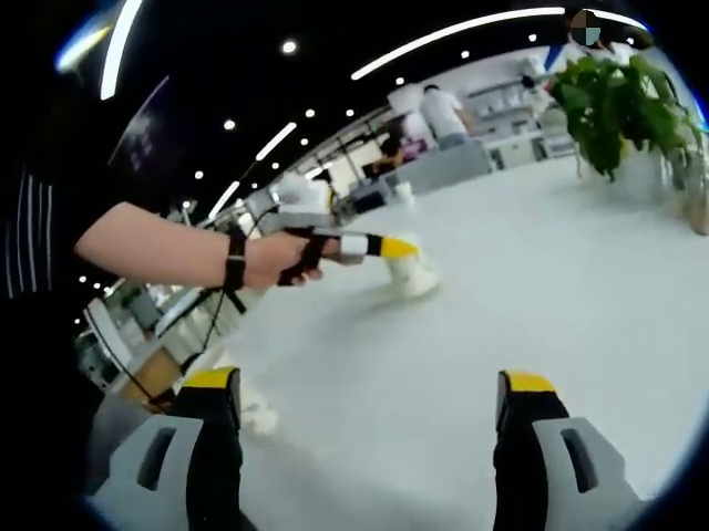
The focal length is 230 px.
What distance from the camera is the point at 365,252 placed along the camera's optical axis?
0.288 meters

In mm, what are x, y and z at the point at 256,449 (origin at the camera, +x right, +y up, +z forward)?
(-129, -211, 192)

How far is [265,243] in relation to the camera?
26.9cm

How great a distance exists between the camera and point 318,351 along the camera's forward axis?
13.05 inches

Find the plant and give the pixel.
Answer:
(615,93)

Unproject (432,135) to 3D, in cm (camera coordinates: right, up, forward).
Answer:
(70.8, 145.3, 217.9)

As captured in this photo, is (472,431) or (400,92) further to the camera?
(400,92)

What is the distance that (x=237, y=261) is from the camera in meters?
0.252

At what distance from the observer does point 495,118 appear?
3411 mm

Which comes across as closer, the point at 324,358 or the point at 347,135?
the point at 324,358

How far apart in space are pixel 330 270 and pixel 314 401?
17.48 inches

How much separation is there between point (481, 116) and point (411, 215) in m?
4.486

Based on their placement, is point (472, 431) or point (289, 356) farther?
point (289, 356)

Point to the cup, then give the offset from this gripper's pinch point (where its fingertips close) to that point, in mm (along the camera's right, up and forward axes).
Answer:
[417,278], offset (58, 44, 193)

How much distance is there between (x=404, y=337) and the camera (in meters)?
0.276

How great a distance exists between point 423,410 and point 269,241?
0.251 m

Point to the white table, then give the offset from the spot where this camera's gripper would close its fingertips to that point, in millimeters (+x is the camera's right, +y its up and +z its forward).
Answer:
(554, 276), offset (220, 48, 96)

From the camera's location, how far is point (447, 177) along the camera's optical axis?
1041mm

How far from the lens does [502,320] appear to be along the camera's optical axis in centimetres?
22.0

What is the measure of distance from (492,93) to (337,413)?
5.256 m
